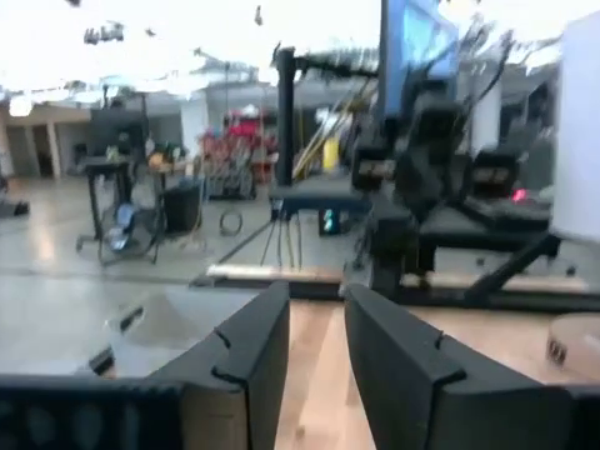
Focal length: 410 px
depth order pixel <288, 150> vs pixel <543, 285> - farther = pixel <288, 150>
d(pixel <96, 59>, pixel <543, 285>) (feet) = 17.9
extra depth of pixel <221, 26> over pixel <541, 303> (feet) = 12.9
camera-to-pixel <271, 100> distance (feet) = 17.2
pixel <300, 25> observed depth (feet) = 14.9
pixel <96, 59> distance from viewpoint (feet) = 15.8
